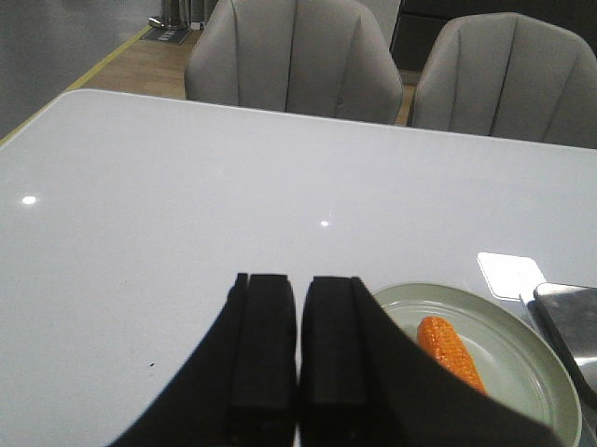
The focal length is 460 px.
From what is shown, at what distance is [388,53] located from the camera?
1058 millimetres

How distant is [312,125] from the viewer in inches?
32.75

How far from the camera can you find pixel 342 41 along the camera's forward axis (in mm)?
1070

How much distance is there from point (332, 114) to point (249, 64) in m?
0.230

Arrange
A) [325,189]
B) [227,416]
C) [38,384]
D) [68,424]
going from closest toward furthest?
[227,416], [68,424], [38,384], [325,189]

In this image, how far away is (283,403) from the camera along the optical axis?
2.85 inches

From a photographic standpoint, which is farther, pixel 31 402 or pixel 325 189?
pixel 325 189

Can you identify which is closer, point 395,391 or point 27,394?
point 395,391

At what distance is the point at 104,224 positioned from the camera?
0.537m

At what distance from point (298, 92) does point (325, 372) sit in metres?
1.089

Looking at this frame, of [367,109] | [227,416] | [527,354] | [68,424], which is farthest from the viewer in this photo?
[367,109]

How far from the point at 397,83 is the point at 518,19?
0.374m

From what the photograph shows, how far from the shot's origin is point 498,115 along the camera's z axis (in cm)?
117.4

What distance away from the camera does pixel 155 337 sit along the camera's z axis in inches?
16.39

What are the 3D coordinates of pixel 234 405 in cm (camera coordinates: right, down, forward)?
(-1.0, 3.1, 7.1)

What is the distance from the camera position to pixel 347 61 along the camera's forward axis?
1077 mm

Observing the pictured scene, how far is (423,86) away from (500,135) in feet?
0.926

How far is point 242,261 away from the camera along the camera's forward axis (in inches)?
20.15

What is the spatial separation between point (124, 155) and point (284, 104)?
0.553 m

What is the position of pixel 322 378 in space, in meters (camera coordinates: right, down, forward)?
(0.004, 0.031, 0.082)

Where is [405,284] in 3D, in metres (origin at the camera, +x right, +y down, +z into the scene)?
(0.108, 0.084, 0.468)

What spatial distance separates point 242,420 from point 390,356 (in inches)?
1.06

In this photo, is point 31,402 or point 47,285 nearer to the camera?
point 31,402
